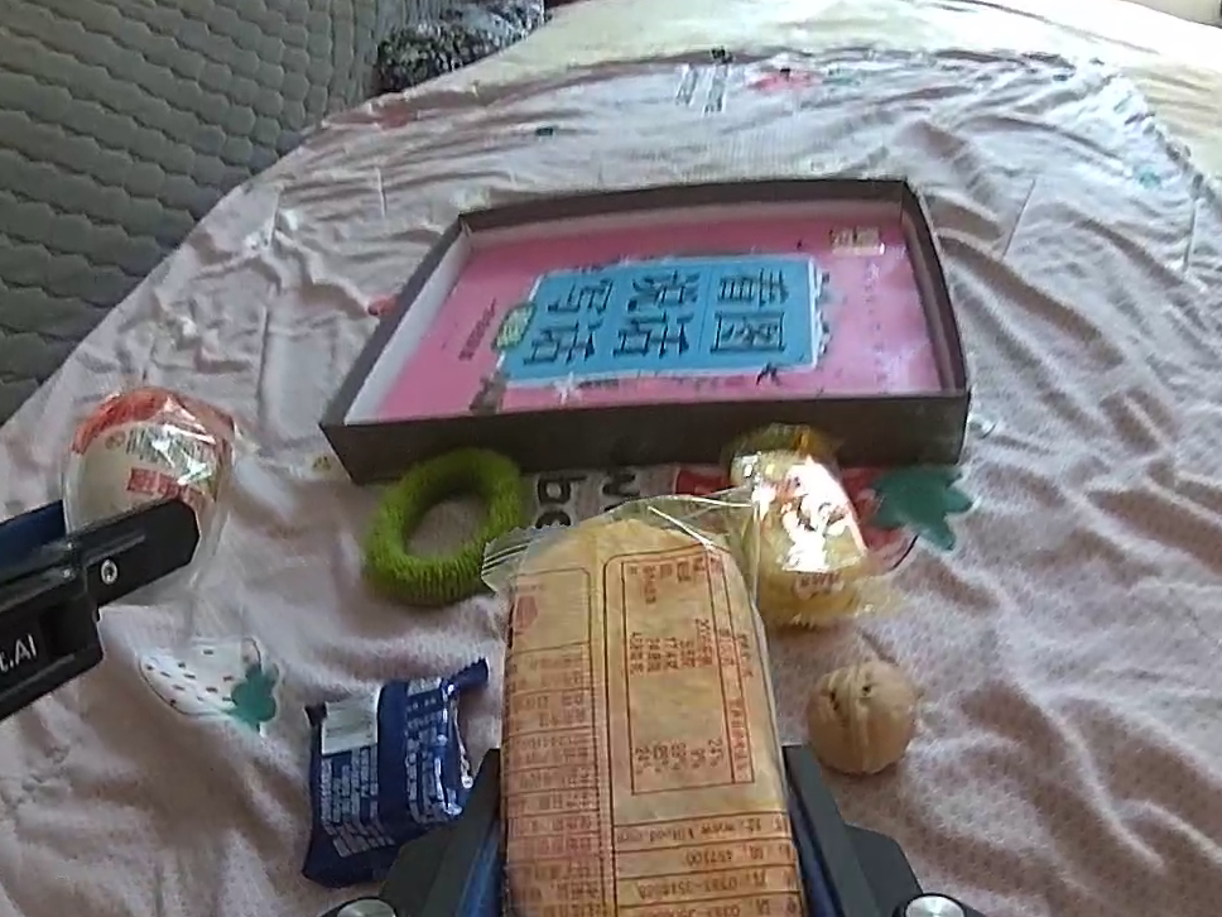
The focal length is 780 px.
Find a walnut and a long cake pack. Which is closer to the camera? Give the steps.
Walnut: at (857, 718), depth ≈ 21.2 cm
Long cake pack: at (655, 773), depth ≈ 9.9 cm
Depths: 9.9 < 21.2
Closer: long cake pack
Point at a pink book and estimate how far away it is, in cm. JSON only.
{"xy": [697, 317], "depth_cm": 40.8}
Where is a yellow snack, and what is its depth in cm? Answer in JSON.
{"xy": [807, 533], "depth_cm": 26.3}
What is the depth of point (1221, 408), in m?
0.304
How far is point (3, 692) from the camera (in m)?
0.099
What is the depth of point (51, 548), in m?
0.131
